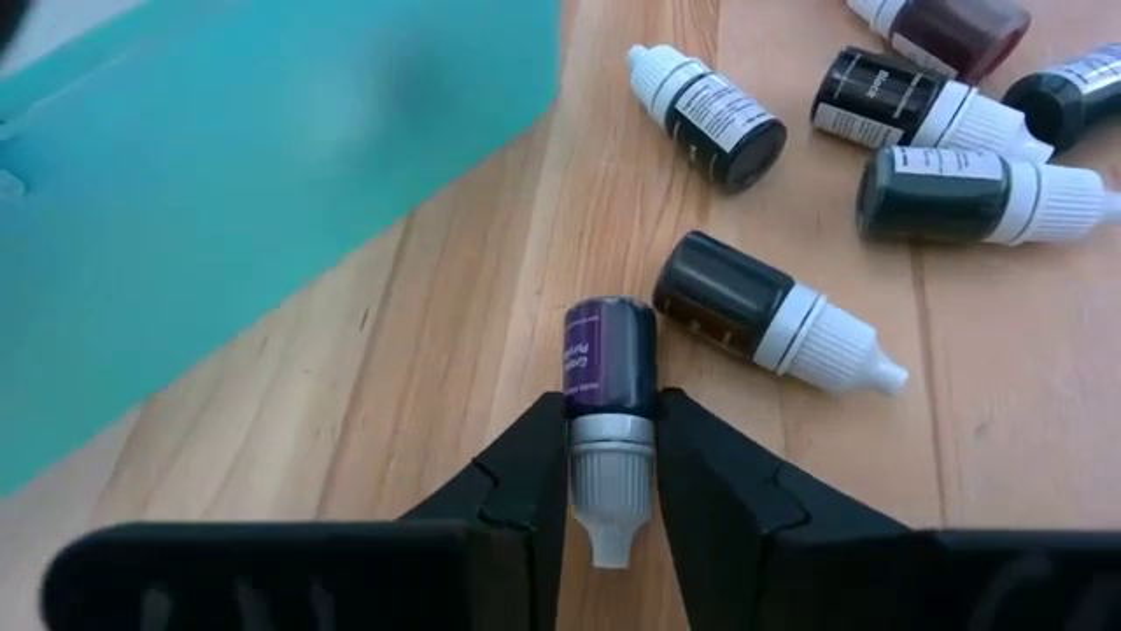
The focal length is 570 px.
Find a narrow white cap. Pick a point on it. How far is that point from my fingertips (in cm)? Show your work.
Where the fingertips would meet: at (616, 419), depth ≈ 11.0 cm
Narrow white cap: at (613, 463), depth ≈ 9.7 cm
Ahead = object depth − fingertip depth = 9.7 − 11.0 = -1.3 cm
Right of the fingertips ≈ -0.2 cm
Down from the fingertips ≈ 0.5 cm
Distance = √(ahead² + right² + down²) = √((-1.3)² + (-0.2)² + 0.5²) = 1.4 cm
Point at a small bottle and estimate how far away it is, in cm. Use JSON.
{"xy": [729, 134], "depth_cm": 12.5}
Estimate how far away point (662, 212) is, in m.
0.139
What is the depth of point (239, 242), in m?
0.121
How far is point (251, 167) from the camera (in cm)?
11.1
